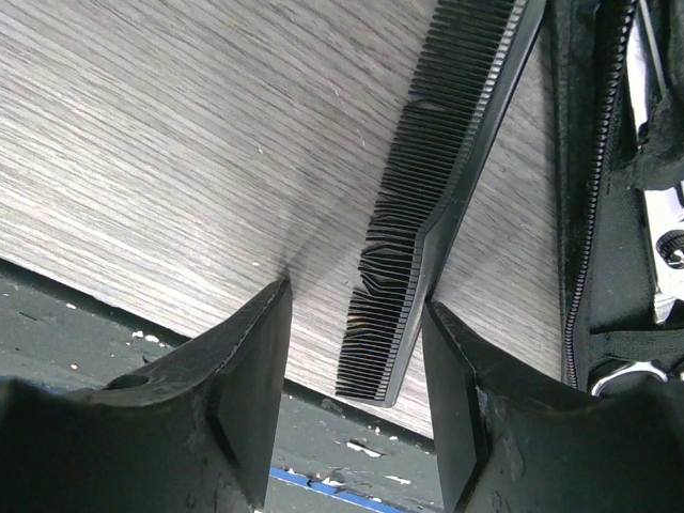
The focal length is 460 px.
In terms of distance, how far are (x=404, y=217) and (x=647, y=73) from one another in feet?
0.213

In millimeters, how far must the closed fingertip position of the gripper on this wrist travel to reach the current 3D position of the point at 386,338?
17

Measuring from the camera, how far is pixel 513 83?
0.335 feet

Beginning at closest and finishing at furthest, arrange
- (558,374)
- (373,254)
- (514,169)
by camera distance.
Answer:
(514,169)
(373,254)
(558,374)

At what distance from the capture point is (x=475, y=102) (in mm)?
106

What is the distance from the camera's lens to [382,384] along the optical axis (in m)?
0.174

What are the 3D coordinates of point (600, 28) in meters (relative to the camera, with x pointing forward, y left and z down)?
(0.086, -0.050, -0.044)

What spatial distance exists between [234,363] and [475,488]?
0.049 meters

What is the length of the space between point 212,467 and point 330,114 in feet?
0.265

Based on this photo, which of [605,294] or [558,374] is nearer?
[605,294]

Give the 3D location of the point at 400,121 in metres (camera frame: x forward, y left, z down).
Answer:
(0.112, -0.014, -0.033)

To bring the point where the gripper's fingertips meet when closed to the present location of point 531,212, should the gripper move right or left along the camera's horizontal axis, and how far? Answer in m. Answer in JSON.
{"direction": "right", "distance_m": 0.047}

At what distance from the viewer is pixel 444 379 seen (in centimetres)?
10.0

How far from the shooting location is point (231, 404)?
0.074 meters

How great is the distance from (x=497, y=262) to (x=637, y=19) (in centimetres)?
7.1

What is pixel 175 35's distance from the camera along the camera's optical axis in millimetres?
104

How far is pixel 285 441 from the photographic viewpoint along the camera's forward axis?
21.2 cm

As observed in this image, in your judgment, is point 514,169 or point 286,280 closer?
point 514,169

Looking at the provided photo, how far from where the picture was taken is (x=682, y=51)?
0.279 feet

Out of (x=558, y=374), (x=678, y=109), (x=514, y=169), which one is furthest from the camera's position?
(x=558, y=374)

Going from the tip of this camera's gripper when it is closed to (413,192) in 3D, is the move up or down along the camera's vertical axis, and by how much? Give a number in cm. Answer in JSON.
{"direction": "up", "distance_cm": 3.4}

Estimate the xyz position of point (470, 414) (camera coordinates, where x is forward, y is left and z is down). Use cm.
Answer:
(7.5, -2.1, 2.6)

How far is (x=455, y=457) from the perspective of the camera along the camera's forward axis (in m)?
0.088

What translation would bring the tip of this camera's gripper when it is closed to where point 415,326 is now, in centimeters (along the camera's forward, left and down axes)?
(0.6, -1.9, 0.6)

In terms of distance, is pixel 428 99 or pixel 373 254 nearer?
pixel 428 99

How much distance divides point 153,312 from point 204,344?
7.1cm

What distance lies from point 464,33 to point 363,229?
57 mm
